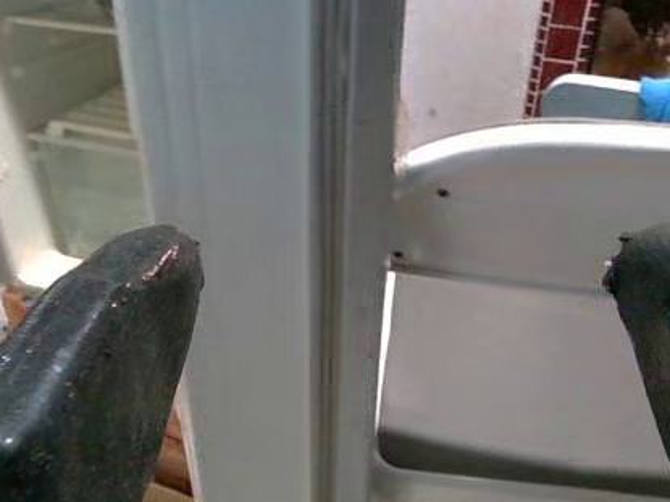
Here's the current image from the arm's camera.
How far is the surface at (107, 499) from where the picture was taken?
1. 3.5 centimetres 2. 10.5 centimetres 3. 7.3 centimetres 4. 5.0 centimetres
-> 3. 7.3 centimetres
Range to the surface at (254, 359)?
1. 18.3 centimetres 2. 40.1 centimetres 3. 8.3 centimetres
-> 2. 40.1 centimetres
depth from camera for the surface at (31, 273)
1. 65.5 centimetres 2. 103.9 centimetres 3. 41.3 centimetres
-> 2. 103.9 centimetres
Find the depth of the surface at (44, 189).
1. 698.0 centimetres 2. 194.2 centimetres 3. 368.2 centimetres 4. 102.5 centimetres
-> 4. 102.5 centimetres
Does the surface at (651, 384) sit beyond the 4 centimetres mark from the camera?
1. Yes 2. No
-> 1. Yes
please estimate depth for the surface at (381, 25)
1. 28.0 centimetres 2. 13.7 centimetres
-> 1. 28.0 centimetres
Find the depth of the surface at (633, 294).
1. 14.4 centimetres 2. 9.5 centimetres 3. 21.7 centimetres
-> 2. 9.5 centimetres
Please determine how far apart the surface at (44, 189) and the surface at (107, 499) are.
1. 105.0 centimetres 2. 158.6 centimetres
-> 1. 105.0 centimetres
